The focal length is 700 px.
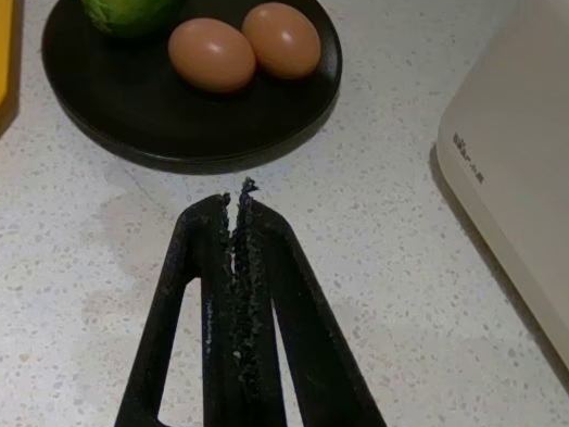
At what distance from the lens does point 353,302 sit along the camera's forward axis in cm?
41.4

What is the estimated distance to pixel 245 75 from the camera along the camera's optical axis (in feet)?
1.489

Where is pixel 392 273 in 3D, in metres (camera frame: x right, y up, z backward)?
(0.062, -0.036, -0.431)

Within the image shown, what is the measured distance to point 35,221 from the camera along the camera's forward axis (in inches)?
15.71

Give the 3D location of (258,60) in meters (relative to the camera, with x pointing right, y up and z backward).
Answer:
(-0.019, 0.100, -0.472)

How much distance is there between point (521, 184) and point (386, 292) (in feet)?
0.305

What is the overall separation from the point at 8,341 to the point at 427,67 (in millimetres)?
350

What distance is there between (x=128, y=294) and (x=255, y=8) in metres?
0.215

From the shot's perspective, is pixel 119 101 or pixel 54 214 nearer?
pixel 54 214

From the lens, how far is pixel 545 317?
403mm

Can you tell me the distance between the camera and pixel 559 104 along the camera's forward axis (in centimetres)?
36.1

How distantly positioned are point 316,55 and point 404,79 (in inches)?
3.27

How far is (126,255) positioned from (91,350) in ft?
0.204

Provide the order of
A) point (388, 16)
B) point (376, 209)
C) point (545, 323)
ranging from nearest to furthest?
1. point (545, 323)
2. point (376, 209)
3. point (388, 16)

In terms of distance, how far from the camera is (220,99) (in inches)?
18.55

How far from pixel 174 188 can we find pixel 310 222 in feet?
0.282

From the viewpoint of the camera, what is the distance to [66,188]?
416 mm

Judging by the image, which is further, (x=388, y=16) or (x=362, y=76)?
(x=388, y=16)

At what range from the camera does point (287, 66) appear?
466 millimetres

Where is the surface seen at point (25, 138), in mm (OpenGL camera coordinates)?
(-166, 48, -431)

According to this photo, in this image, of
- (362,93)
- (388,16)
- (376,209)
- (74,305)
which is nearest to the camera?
(74,305)

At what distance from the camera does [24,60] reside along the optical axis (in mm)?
469

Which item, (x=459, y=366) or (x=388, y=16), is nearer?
(x=459, y=366)
